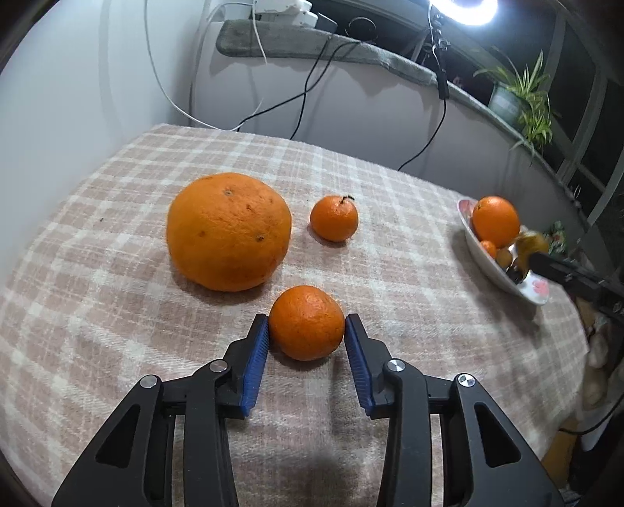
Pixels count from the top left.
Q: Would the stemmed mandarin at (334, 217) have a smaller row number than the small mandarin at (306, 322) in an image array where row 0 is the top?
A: yes
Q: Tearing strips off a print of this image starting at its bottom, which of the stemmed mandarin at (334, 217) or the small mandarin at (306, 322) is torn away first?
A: the small mandarin
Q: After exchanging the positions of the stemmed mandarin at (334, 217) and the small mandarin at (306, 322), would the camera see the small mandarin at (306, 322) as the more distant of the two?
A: yes
